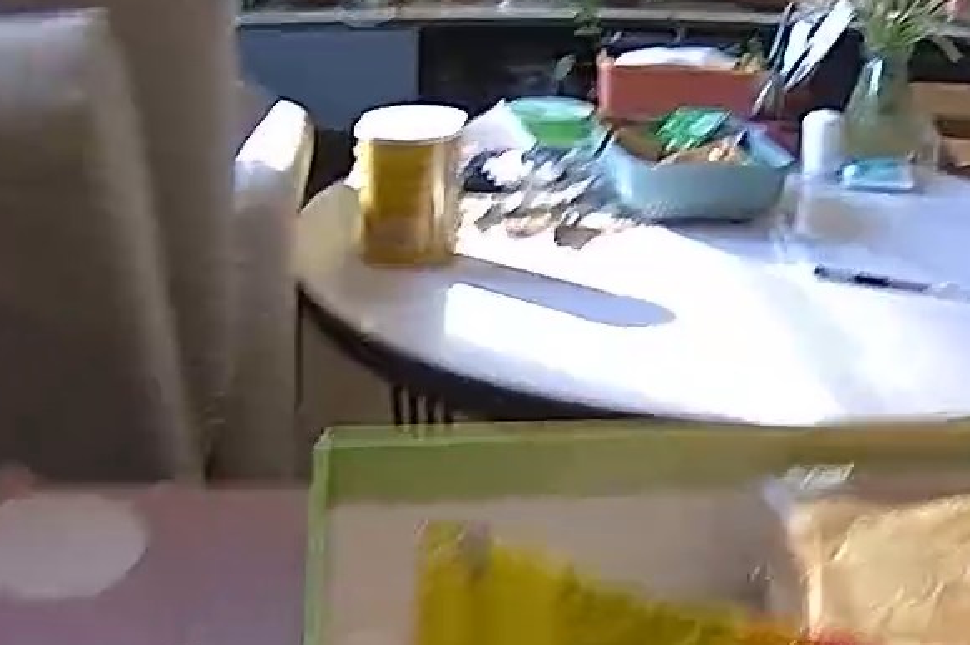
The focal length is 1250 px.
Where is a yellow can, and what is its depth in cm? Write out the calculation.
Pixel: (403, 143)
Endpoints: (410, 105), (410, 265)
Size in the image = 265 - 105 = 160 px
Real size ≈ 13.1 cm
Depth = focal length * real size / size in the image = 1250 * 13.1 / 160 = 102.3 cm
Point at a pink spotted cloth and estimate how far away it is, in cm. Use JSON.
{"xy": [24, 609], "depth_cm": 39.6}
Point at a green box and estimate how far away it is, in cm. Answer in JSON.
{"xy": [468, 466], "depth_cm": 38.1}
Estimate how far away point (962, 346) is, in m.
0.906
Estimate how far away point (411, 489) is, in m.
0.380
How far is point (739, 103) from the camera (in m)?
1.334
